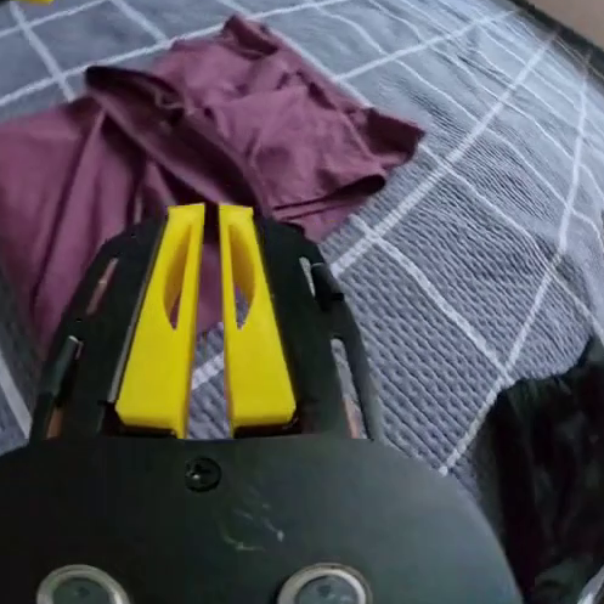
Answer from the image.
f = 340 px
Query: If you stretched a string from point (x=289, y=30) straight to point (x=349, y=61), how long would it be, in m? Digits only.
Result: 0.115
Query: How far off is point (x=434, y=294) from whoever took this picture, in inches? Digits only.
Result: 13.2
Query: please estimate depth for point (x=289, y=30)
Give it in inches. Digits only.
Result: 17.4
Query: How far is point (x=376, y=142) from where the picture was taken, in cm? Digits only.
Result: 36.8
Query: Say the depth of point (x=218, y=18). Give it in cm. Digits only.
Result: 41.0
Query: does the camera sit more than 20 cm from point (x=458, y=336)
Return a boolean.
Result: true
